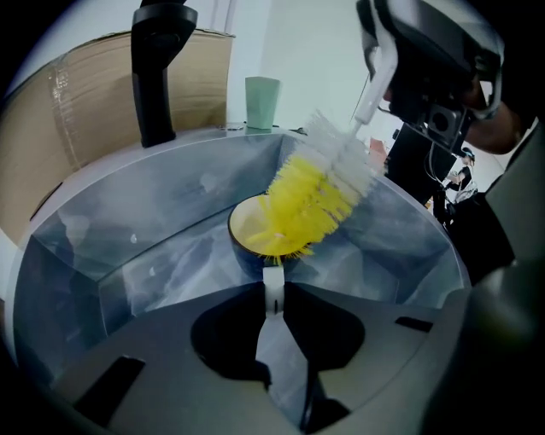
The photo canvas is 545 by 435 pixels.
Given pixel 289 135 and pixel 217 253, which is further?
pixel 289 135

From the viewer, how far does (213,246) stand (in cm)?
18.3

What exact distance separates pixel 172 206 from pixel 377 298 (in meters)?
0.341

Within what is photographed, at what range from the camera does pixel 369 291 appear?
0.161 meters

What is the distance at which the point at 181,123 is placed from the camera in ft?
0.596

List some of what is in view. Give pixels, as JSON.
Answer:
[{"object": "brush", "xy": [317, 191]}, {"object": "cup", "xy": [245, 228]}, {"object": "sink", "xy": [119, 281]}]

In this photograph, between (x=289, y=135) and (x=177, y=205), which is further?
(x=289, y=135)

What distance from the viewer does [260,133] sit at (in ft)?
0.626

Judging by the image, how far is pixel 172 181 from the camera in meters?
0.134

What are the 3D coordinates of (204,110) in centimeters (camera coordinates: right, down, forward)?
(-13.6, -21.6, 19.7)

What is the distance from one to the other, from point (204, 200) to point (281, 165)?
0.164 meters

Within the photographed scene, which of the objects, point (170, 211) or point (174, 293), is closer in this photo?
point (174, 293)

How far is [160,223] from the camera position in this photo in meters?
0.151

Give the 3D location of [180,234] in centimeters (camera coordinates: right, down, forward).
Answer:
(-15.2, 2.8, 18.6)

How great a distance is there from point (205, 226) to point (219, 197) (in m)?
0.056

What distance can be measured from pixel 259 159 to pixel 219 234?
14.8cm

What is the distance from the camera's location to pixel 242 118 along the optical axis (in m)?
0.266

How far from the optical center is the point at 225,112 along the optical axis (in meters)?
0.228
